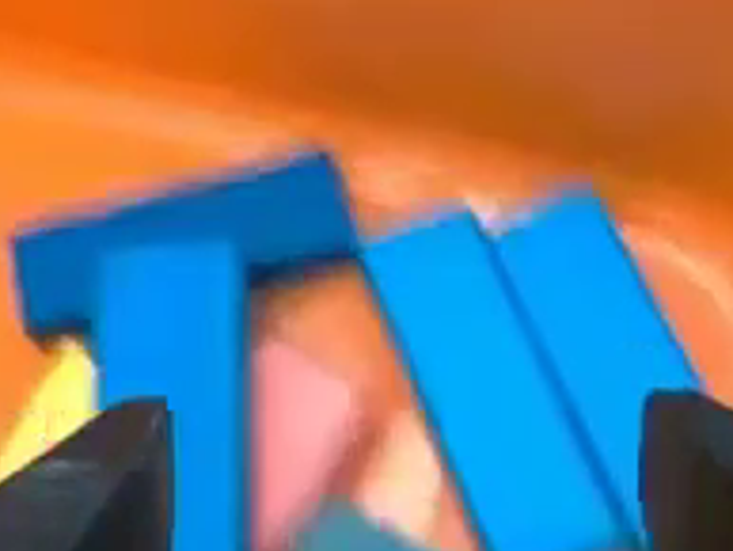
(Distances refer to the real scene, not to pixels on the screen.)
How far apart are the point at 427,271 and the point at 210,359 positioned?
49 millimetres

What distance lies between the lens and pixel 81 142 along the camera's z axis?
0.913ft

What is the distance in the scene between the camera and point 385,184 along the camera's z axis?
269mm

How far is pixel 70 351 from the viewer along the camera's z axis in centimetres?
25.4

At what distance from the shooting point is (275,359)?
243 millimetres

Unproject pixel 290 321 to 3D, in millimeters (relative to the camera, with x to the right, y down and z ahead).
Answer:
(-16, 10, 258)

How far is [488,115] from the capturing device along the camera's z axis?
0.840 feet

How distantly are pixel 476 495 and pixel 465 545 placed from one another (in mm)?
12

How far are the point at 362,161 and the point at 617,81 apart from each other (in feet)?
0.205

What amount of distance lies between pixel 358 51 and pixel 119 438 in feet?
0.556

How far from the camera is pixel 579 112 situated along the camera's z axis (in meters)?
0.244

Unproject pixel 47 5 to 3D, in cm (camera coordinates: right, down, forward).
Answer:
(-7.1, -6.0, 27.0)

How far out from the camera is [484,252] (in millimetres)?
251

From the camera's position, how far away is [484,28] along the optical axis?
23.3cm

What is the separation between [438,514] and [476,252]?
5.3 cm

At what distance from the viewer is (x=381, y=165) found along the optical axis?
27.0 cm

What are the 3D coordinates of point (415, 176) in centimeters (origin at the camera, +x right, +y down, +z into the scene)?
(1.0, -2.1, 26.9)

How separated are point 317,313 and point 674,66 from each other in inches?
3.44
